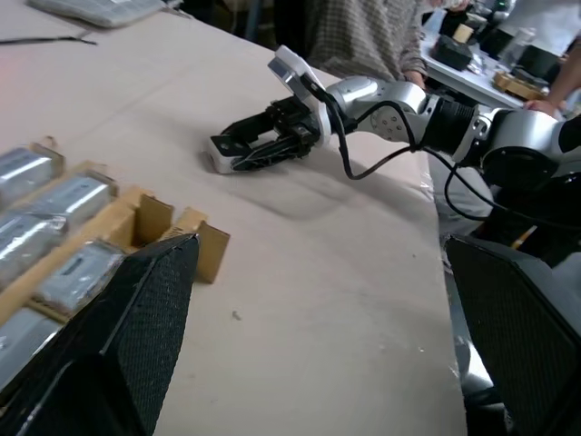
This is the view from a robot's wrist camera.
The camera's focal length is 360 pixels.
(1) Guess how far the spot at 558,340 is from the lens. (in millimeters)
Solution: 61 millimetres
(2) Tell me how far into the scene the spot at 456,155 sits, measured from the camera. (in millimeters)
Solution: 384 millimetres
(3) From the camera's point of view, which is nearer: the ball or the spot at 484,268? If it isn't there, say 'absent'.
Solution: absent
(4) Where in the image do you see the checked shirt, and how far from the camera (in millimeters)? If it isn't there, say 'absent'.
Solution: 362,35, 909 millimetres
